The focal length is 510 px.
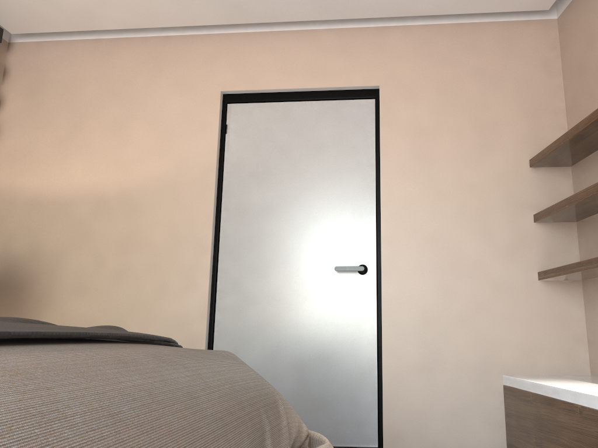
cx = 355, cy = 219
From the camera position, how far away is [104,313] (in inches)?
118

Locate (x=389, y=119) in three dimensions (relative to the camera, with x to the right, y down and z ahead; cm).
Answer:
(21, -60, 311)

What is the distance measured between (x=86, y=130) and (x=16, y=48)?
821mm

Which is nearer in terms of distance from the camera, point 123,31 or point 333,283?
point 333,283

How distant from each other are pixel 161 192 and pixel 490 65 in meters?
2.15

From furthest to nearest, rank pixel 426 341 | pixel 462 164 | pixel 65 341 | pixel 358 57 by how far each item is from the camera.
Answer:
1. pixel 358 57
2. pixel 462 164
3. pixel 426 341
4. pixel 65 341

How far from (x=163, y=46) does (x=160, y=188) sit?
3.16 feet

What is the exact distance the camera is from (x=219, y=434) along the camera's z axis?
0.76m

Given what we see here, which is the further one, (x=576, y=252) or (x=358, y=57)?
(x=358, y=57)

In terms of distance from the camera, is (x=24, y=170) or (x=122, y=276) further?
(x=24, y=170)

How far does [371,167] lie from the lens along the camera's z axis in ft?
10.2

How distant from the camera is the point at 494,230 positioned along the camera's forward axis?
291 cm

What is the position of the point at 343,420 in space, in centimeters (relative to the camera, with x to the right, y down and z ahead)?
(-7, 110, 281)

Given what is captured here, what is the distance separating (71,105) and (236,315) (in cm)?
175

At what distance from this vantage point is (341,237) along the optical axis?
3.03m

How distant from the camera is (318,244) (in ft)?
9.95

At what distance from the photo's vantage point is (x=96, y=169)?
3.19m

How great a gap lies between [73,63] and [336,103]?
175cm

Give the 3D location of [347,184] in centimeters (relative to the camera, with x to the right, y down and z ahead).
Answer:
(-5, -21, 310)

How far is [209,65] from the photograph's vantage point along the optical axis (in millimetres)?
3282

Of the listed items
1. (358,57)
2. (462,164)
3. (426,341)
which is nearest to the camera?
(426,341)

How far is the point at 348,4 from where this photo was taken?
3036mm

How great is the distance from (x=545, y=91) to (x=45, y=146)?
3.11m
